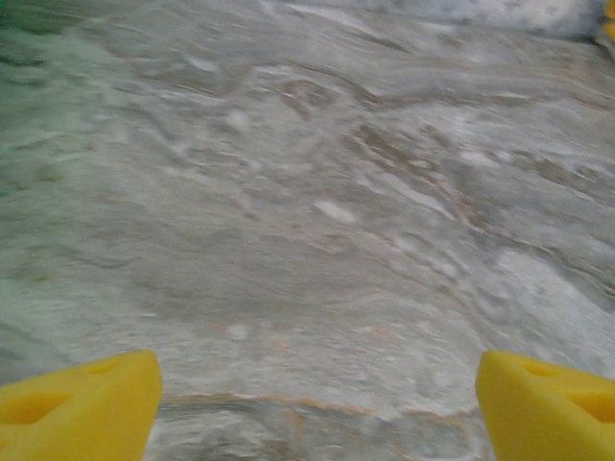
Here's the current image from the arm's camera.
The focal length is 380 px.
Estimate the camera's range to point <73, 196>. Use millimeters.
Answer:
About 249 mm
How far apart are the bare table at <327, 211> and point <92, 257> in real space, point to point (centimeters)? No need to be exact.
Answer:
About 16 cm
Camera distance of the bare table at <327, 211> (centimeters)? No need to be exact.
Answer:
About 29 cm
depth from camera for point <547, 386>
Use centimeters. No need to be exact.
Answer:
About 7 cm
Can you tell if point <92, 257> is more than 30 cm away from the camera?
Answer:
No
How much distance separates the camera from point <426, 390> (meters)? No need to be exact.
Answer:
About 0.24 m
